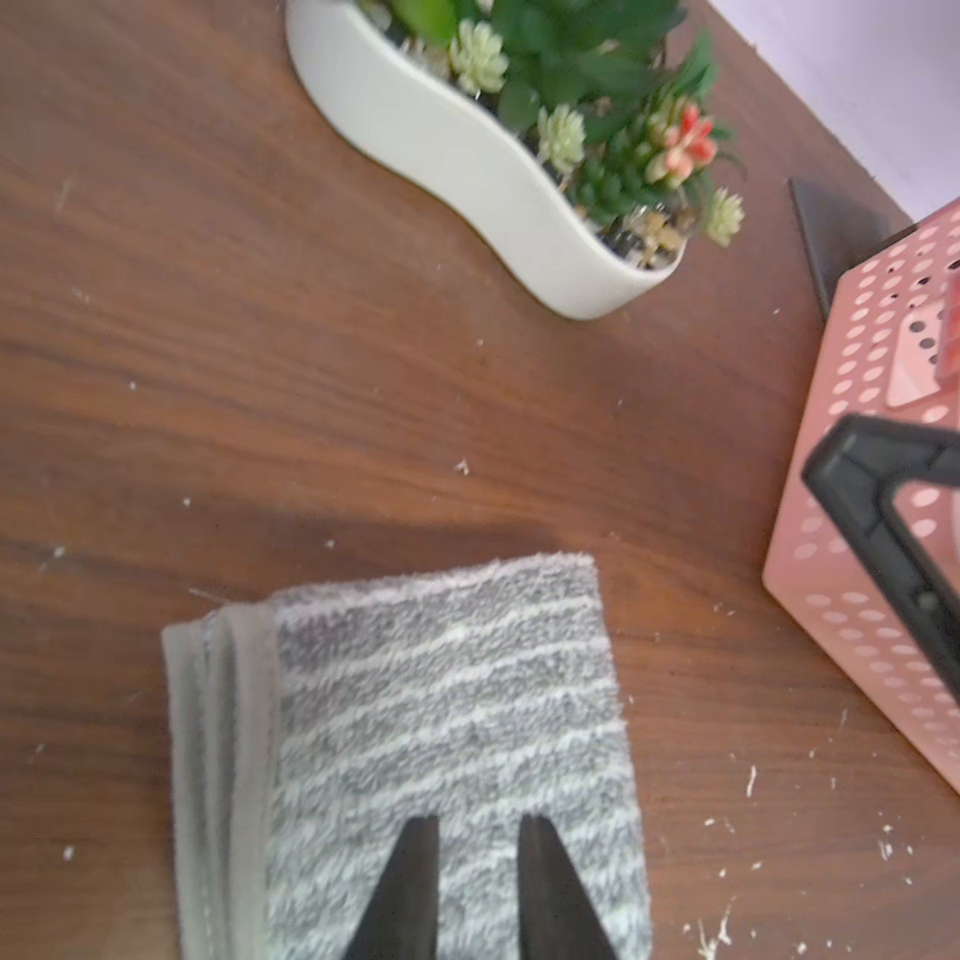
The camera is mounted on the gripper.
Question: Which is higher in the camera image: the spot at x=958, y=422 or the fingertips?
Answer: the spot at x=958, y=422

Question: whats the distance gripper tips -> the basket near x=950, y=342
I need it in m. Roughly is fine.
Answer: 0.28 meters

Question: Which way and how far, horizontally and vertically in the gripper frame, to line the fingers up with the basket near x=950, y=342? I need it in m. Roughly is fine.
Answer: 0.21 meters right / 0.05 meters up

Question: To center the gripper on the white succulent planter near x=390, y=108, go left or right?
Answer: left

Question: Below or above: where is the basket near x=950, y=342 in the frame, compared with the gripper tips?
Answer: above

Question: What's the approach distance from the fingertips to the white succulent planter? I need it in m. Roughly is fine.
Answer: 0.15 meters

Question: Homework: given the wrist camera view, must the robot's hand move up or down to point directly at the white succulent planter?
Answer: up

